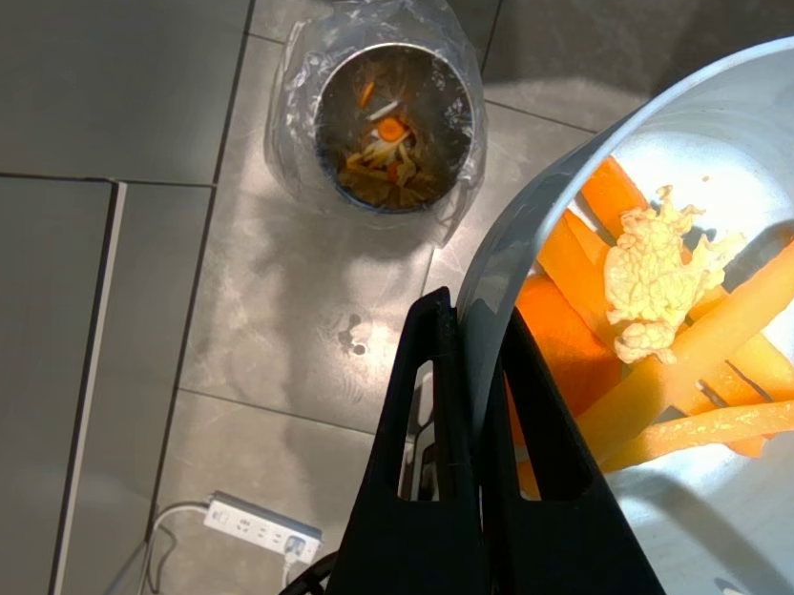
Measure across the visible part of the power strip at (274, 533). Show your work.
Real span ~ 20.8 cm
Opposite edges: (209, 508), (317, 550)
Span in pixels = sqrt((317 - 209)**2 + (550 - 508)**2) = 116 px
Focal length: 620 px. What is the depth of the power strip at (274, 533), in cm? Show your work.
Depth = focal length * real span / span in pixels = 620 * 20.8 / 116 = 111.2 cm
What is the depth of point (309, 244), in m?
1.02
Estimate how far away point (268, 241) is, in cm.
101.6
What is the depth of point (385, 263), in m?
1.03
